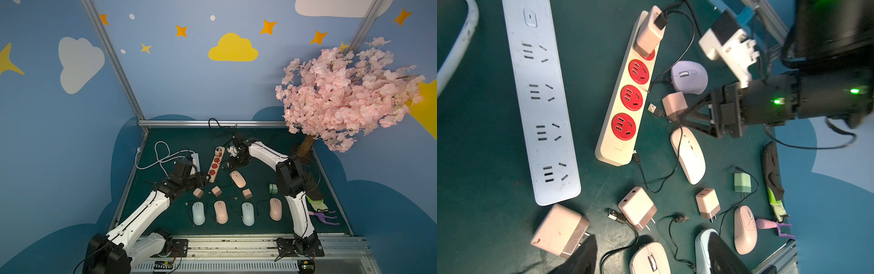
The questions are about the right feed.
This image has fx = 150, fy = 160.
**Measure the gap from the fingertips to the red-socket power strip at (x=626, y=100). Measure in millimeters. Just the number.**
173

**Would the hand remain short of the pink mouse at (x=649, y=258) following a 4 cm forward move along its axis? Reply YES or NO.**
YES.

